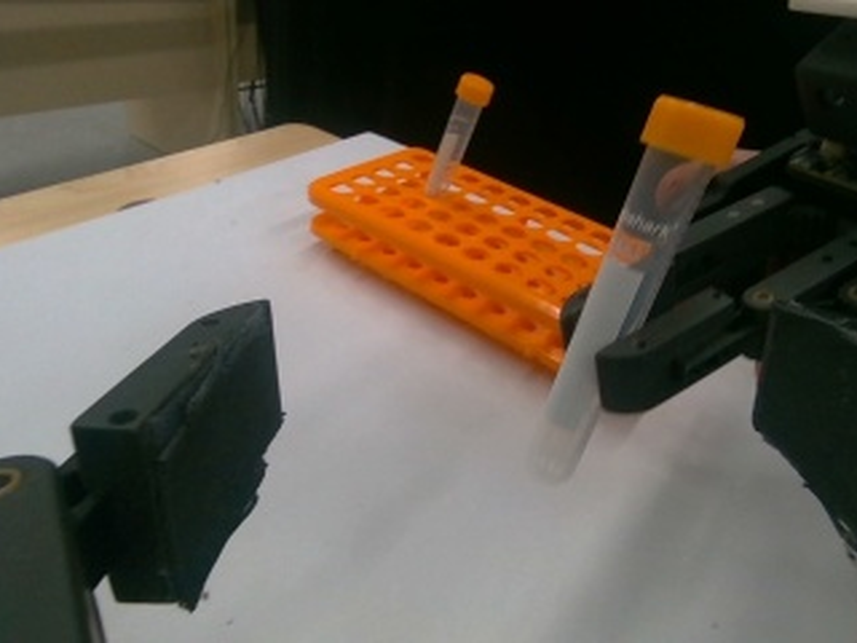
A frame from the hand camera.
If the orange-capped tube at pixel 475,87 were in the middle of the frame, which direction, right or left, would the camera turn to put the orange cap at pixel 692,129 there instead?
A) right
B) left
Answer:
A) right
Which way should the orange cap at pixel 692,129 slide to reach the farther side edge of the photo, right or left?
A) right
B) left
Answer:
B) left
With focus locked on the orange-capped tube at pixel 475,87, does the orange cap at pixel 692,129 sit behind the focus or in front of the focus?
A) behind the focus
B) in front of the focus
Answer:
B) in front of the focus
